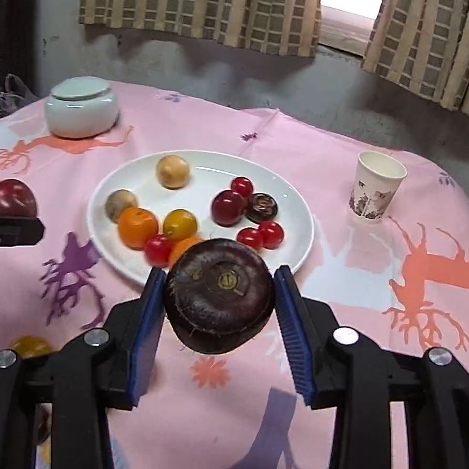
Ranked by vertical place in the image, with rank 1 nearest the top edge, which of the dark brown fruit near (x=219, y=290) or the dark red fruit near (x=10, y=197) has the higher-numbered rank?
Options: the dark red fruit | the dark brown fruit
the dark brown fruit

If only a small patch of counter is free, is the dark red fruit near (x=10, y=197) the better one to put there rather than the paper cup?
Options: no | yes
yes

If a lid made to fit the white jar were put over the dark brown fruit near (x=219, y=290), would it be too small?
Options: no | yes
no

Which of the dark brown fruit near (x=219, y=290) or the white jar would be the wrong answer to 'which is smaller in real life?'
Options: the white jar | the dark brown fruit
the white jar

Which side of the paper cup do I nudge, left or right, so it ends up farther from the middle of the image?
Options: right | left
left

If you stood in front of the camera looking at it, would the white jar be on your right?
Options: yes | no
yes

